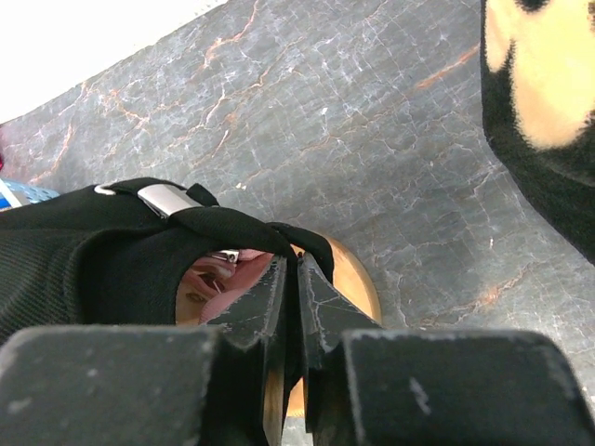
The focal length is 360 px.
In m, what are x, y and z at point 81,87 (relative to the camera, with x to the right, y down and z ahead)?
(-0.307, -0.194, 0.511)

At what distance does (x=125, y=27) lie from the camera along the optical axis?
0.426m

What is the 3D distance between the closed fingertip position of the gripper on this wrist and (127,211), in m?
0.068

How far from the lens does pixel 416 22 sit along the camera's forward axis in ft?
0.954

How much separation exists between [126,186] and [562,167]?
0.163 metres

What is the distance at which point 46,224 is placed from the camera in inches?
5.19

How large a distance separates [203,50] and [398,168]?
0.868 ft

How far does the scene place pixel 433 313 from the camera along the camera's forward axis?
10.49 inches

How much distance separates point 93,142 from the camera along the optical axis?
48.5 cm

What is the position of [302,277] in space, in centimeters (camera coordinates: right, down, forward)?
(0.2, 1.7, 11.8)

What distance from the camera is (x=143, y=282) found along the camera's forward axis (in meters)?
0.123

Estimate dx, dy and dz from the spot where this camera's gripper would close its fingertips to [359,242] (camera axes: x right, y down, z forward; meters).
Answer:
(0.053, -0.001, 0.149)

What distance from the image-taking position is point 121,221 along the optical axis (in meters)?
0.137

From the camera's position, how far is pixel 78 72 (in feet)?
1.634

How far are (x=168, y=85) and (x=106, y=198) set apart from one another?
32.7 centimetres

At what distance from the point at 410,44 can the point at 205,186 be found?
0.235 meters

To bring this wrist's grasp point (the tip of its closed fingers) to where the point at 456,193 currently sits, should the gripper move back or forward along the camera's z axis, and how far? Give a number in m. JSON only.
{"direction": "forward", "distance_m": 0.116}

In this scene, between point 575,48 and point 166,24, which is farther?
point 166,24

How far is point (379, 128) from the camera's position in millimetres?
298

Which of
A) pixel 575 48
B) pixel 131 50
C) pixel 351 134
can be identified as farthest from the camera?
pixel 131 50

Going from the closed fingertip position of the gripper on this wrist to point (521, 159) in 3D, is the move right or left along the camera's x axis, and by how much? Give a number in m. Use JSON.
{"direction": "right", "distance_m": 0.094}

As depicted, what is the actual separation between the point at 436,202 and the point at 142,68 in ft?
1.280

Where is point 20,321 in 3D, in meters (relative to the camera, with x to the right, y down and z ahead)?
(-0.083, 0.029, 0.108)

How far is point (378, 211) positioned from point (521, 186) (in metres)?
0.120

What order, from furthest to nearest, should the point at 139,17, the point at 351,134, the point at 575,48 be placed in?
the point at 139,17, the point at 351,134, the point at 575,48

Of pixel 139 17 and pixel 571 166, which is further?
pixel 139 17
